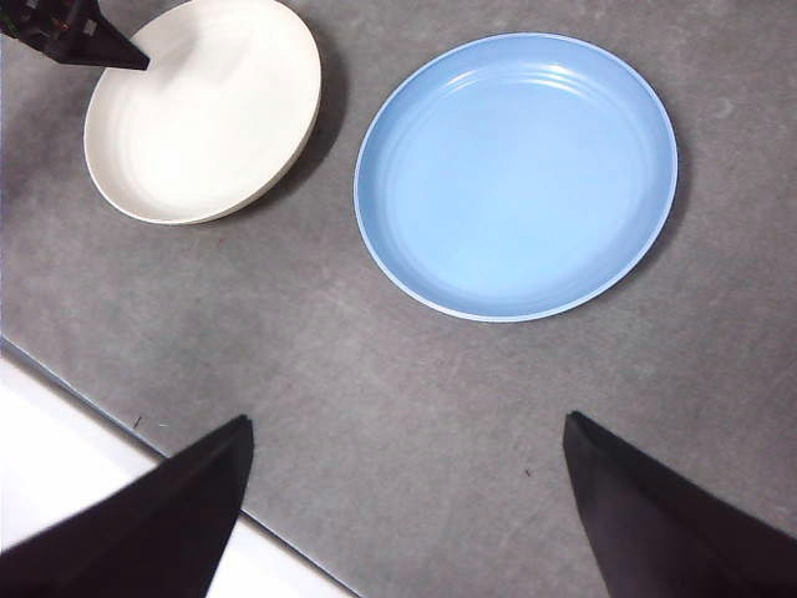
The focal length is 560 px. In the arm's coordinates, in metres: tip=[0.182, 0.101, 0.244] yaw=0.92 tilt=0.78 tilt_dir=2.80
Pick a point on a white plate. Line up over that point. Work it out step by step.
White plate: pixel (189, 136)
Spot straight below the gripper: (516, 482)
Offset right in the image ≈ -0.239 m
Offset up in the image ≈ 0.261 m
Image right, in the arm's axes = (cos(yaw), sin(yaw)) = (cos(0.92), sin(0.92)) = (0.606, 0.796)
Image up, in the arm's axes = (-sin(yaw), cos(yaw)) = (-0.796, 0.606)
Move = offset right × image right + offset up × image up = -0.239 × (0.606, 0.796) + 0.261 × (-0.796, 0.606) = (-0.353, -0.032) m
Goal = tip + move = (0.182, 0.101) + (-0.353, -0.032) = (-0.171, 0.069) m
Distance to move = √((-0.353)² + (-0.032)²) = 0.354 m
Already lined up (within 0.02 m)? 0.354 ≥ 0.02, so no
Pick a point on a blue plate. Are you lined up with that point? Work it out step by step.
Blue plate: pixel (516, 175)
Spot straight below the gripper: (516, 482)
Offset right in the image ≈ 0.012 m
Offset up in the image ≈ 0.195 m
Image right, in the arm's axes = (cos(yaw), sin(yaw)) = (cos(0.92), sin(0.92)) = (0.606, 0.796)
Image up, in the arm's axes = (-sin(yaw), cos(yaw)) = (-0.796, 0.606)
Move = offset right × image right + offset up × image up = 0.012 × (0.606, 0.796) + 0.195 × (-0.796, 0.606) = (-0.148, 0.128) m
Goal = tip + move = (0.182, 0.101) + (-0.148, 0.128) = (0.034, 0.229) m
Distance to move = √((-0.148)² + 0.128²) = 0.196 m
Lined up (within 0.02 m)? 0.196 ≥ 0.02, so no
